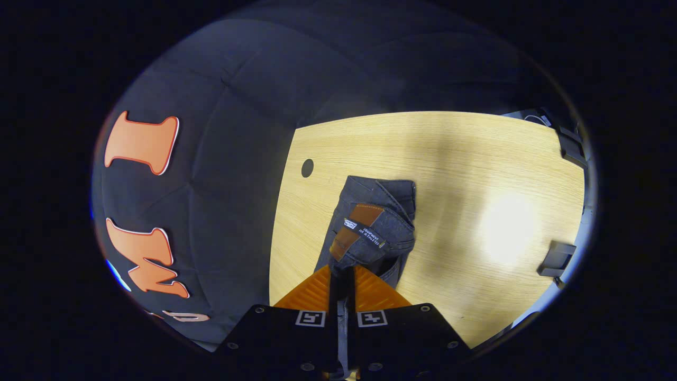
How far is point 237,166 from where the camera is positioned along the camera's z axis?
376mm

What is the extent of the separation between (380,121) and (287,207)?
0.376 m

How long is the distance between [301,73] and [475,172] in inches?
20.30

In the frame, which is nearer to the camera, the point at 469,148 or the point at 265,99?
the point at 469,148

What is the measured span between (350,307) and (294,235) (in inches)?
16.36

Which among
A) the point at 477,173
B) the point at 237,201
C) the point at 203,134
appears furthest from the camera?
the point at 237,201

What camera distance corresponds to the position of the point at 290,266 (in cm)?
46.9

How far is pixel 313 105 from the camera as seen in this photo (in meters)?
0.467

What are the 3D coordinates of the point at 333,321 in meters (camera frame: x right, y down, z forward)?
(-0.003, 0.073, 0.063)

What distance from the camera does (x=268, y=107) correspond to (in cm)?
38.2

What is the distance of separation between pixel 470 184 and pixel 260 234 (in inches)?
22.10

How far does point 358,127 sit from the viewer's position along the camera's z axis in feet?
1.196

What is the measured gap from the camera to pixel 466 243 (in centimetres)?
19.1

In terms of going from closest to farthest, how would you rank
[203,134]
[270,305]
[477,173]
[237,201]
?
[477,173] → [203,134] → [237,201] → [270,305]

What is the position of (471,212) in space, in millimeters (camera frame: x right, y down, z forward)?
(195, 30, 194)

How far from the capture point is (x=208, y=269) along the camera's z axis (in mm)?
365

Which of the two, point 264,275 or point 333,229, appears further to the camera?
point 264,275

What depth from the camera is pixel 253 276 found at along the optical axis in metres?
0.499

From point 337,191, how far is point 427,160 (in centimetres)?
20.2

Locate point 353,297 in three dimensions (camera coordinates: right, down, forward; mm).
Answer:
(9, 72, 87)

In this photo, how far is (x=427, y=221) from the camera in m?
0.242

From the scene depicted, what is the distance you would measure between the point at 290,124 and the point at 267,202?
27.9 centimetres
